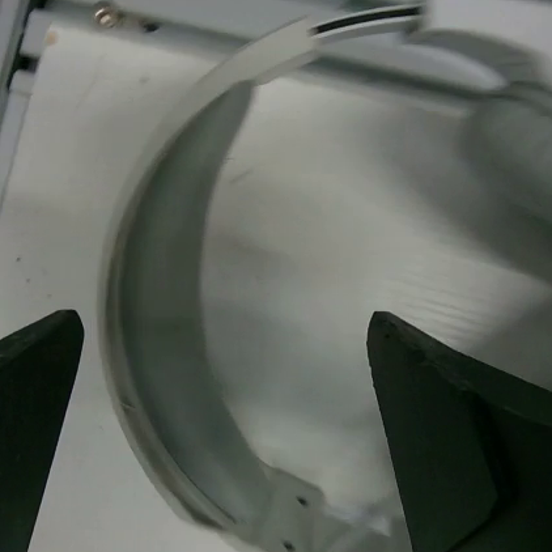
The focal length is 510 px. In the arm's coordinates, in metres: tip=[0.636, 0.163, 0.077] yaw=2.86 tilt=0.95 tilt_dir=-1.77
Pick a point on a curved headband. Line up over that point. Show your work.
Curved headband: at (153, 284)
Spot straight below the gripper: (246, 313)
Error right in the picture ≈ -0.034 m
Error up in the picture ≈ 0.012 m
Picture right, in the arm's axes = (cos(yaw), sin(yaw)) = (cos(2.86), sin(2.86)) = (-0.961, 0.278)
Picture up, in the arm's axes = (-sin(yaw), cos(yaw)) = (-0.278, -0.961)
Move = error right × picture right + error up × picture up = -0.034 × (-0.961, 0.278) + 0.012 × (-0.278, -0.961) = (0.029, -0.021) m
New position = tip + move = (0.636, 0.163) + (0.029, -0.021) = (0.665, 0.142) m
Length of the move = √(0.029² + (-0.021)²) = 0.036 m
Lined up before the move (within 0.02 m)? 0.036 ≥ 0.02, so no
